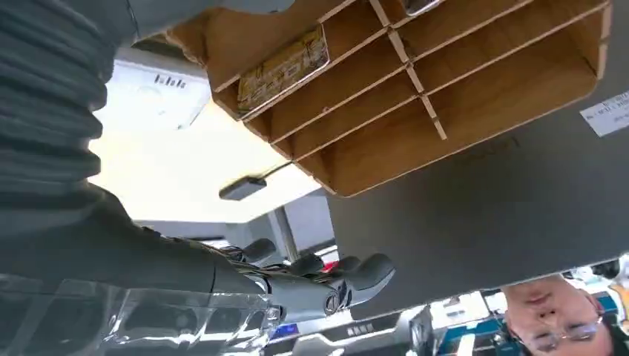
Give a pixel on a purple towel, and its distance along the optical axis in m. I can't find the purple towel in this picture.
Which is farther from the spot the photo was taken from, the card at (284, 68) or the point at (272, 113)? Checking the card at (284, 68) against the point at (272, 113), the farther from the camera turns out to be the point at (272, 113).
